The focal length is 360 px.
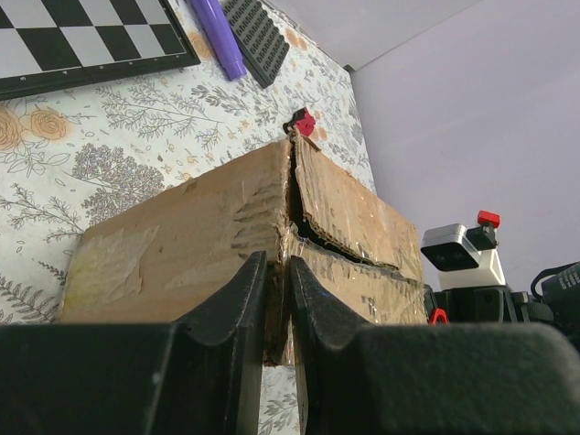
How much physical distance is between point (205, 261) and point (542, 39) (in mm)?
848

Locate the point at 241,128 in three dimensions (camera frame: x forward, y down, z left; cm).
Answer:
(50.2, -12.4, 6.9)

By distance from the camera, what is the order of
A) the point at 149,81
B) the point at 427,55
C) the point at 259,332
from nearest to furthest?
the point at 259,332
the point at 149,81
the point at 427,55

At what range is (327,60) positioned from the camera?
82.4cm

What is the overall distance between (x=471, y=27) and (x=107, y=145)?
812 millimetres

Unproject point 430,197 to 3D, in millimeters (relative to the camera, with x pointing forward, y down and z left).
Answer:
(817, -45, -317)

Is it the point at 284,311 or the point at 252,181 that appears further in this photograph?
the point at 252,181

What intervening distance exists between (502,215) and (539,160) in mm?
122

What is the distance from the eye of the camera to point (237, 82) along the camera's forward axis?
523 mm

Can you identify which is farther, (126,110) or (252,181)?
(126,110)

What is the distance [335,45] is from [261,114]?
1.384ft

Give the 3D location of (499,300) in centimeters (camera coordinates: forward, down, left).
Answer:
(29.6, 6.9, -17.3)

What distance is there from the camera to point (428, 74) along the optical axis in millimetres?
842

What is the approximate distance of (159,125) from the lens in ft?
1.27

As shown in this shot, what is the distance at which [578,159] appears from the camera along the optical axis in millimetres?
661

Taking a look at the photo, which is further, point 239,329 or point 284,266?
point 284,266

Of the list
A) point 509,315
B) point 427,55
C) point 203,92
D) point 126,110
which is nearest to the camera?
point 509,315

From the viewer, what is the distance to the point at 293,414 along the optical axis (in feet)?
1.42

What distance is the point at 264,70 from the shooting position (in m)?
0.55

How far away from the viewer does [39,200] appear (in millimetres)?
274

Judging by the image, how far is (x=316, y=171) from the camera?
18.1 cm

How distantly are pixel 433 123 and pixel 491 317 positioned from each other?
0.63 meters

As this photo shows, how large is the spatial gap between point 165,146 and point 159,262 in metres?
0.23
